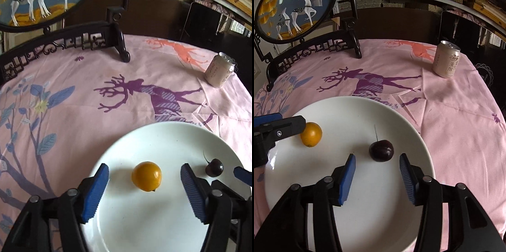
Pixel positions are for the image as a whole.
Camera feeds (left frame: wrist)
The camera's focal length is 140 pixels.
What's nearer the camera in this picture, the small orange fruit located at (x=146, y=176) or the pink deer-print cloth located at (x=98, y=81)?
the small orange fruit

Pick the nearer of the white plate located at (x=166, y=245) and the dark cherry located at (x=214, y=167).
The white plate, I think.

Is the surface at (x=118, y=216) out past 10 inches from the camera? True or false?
false

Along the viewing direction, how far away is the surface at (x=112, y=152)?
About 6.5 inches from the camera.

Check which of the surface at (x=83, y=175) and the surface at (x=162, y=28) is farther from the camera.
Farther: the surface at (x=162, y=28)

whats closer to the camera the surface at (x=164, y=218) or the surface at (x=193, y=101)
The surface at (x=164, y=218), by the look of it.

